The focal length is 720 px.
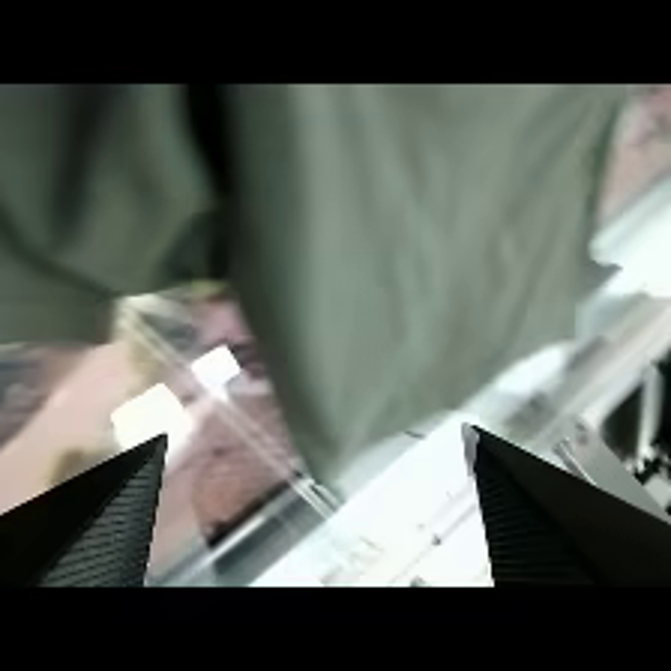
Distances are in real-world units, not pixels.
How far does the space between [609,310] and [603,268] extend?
4.7 centimetres

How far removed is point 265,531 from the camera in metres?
0.419

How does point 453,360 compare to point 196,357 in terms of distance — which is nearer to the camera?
point 196,357

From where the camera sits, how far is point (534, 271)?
46.9 centimetres

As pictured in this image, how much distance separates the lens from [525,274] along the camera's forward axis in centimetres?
46.3

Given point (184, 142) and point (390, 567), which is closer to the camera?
point (184, 142)

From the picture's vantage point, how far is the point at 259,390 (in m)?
0.362

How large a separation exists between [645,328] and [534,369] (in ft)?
0.514

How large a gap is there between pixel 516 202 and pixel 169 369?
0.231 m

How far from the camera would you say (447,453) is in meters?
0.503

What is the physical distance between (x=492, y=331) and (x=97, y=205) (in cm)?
28.8

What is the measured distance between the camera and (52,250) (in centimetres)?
26.3

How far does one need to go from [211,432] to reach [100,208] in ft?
0.441

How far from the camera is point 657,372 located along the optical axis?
24.90 inches

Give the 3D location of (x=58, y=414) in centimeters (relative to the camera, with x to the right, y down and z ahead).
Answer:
(-10.4, 2.8, 29.5)

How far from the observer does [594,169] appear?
487 mm

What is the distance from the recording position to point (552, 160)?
0.433 m

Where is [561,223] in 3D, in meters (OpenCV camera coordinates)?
(0.162, -0.081, 0.469)

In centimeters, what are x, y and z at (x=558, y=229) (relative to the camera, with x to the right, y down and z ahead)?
(16.0, -7.7, 46.9)

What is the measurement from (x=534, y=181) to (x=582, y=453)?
0.777 feet

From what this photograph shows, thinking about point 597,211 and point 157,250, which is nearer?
point 157,250
